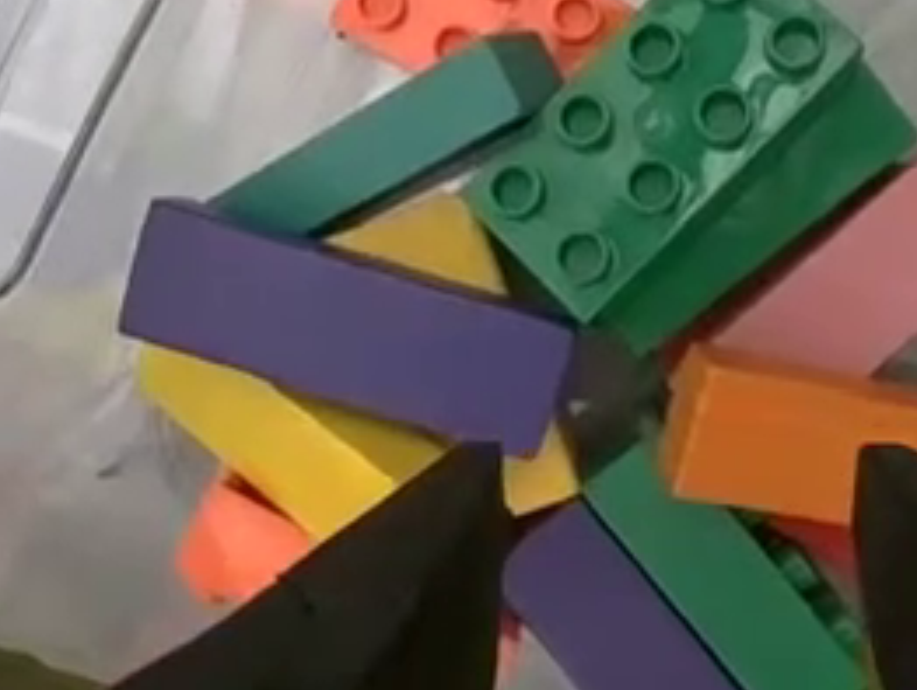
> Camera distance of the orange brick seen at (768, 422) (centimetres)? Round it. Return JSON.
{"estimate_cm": 20}
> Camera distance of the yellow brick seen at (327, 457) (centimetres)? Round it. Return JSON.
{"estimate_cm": 20}
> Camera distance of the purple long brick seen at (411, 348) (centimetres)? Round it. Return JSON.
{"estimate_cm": 20}
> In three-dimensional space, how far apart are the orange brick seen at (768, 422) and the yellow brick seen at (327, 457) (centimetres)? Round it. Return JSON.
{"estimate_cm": 8}
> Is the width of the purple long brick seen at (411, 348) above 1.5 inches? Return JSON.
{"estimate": false}
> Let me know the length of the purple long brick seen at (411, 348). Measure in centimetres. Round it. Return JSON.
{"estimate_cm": 8}
